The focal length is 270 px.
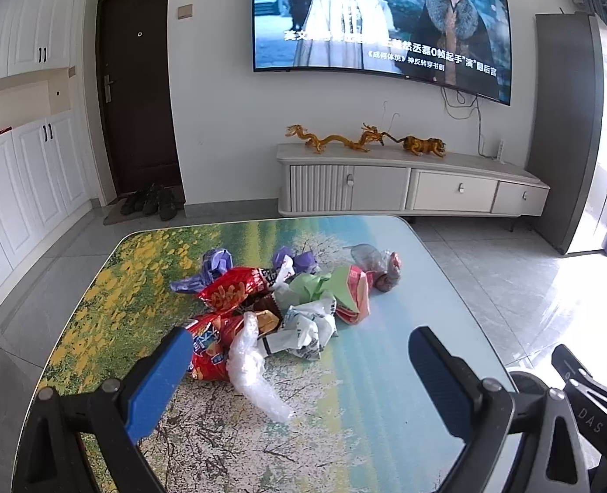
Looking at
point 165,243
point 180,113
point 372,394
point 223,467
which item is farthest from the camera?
point 180,113

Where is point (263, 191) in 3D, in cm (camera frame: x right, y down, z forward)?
(-22.7, -31.8, 150.1)

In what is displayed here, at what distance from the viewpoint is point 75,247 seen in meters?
1.312

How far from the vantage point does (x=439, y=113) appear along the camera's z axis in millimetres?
1281

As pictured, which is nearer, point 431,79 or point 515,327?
point 515,327

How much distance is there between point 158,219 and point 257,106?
946mm

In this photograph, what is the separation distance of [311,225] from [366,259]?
17.2 centimetres

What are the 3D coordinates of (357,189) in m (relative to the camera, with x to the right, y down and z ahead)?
(0.252, -0.269, 1.224)

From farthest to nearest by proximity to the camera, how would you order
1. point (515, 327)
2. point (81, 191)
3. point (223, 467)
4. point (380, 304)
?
point (81, 191) → point (515, 327) → point (380, 304) → point (223, 467)

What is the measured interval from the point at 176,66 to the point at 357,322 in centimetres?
150.7

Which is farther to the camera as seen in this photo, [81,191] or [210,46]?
[81,191]

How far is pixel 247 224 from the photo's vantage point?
19.62 inches

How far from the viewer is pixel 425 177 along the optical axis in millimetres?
1206

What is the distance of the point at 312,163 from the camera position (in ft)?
3.745

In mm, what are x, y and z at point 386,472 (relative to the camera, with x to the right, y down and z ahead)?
(69, 185, 154)

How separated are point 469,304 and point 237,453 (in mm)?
1047

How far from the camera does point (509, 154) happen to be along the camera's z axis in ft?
4.648

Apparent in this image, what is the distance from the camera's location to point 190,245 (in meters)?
0.441

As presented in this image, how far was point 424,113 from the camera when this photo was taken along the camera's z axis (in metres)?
1.280

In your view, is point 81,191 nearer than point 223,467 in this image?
No

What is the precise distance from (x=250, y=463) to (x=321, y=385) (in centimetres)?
10.2

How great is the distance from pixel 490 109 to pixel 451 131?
0.372 m

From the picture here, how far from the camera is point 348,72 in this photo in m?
1.108
